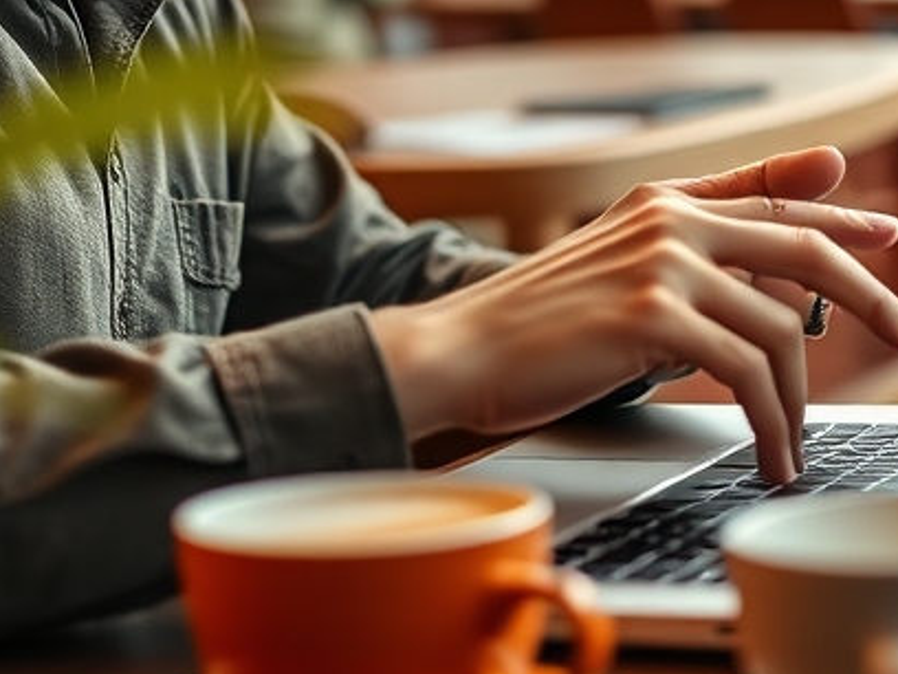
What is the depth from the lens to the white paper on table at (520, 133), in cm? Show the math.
Edges: (368, 131), (637, 131)
True size across the view ≈ 28.8 cm
Apparent size = 637 − 368 = 269 px
Focal length ≈ 2400 px
Depth = focal length × true size / apparent size = 2400 × 28.8 / 269 = 257.0 cm
